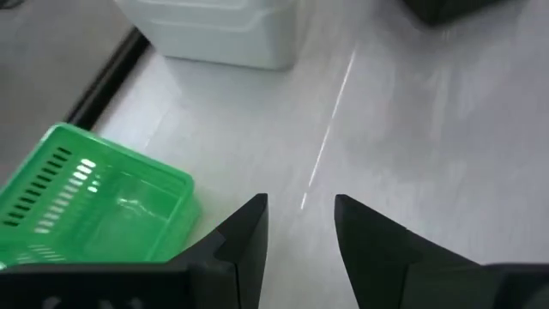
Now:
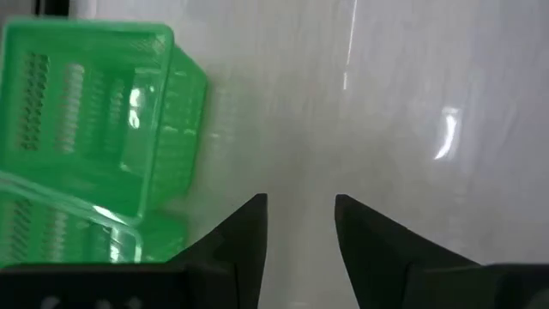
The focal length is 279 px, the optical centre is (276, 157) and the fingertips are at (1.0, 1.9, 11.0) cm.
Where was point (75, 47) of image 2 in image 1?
[97, 149]
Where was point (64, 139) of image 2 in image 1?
[46, 220]
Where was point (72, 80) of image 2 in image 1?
[80, 171]
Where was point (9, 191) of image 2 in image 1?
out of view
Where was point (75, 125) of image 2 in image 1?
[62, 210]
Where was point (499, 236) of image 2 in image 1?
out of view
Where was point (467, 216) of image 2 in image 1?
out of view
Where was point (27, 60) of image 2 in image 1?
[54, 153]
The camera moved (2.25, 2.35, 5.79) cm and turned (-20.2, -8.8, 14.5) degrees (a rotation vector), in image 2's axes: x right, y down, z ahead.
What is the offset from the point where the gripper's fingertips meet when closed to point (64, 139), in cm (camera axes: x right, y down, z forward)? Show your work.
Same point in image 1: (46, 220)
Lens distortion: small
Without the rotation = (46, 220) rotated by (20.2, 8.8, -14.5) degrees = (126, 163)
Disparity in x = 126 − 64 = 62 px
Pixels from centre = 126 − 276 = -150 px
Depth = (focal length × move right − pixels from centre × move ahead) / disparity = (279 × 2.25 − (-150) × 5.79) / 62 = (627.75 − (-868.5)) / 62 = 1496.25 / 62 = 24.1 cm
Right of the camera ≈ -18.6 cm
Down from the camera ≈ -1.6 cm
From the fingertips = (right, down, depth) − fingertips = (-18.6, -1.6, 24.1) − (1.0, 1.9, 11.0) = (-19.6, -3.5, 13.1) cm
Would closing now pinch that exact spot? no
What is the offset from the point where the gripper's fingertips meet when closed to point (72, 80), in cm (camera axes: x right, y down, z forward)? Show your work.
Same point in image 1: (80, 171)
Lens distortion: small
Without the rotation = (80, 171) rotated by (20.2, 8.8, -14.5) degrees = (133, 115)
Disparity in x = 133 − 72 = 61 px
Pixels from centre = 133 − 276 = -143 px
Depth = (focal length × move right − pixels from centre × move ahead) / disparity = (279 × 2.25 − (-143) × 5.79) / 61 = (627.75 − (-827.97)) / 61 = 1455.72 / 61 = 23.9 cm
Right of the camera ≈ -17.8 cm
Down from the camera ≈ -6.7 cm
From the fingertips = (right, down, depth) − fingertips = (-17.8, -6.7, 23.9) − (1.0, 1.9, 11.0) = (-18.8, -8.6, 12.9) cm
Would closing now pinch that exact spot? no
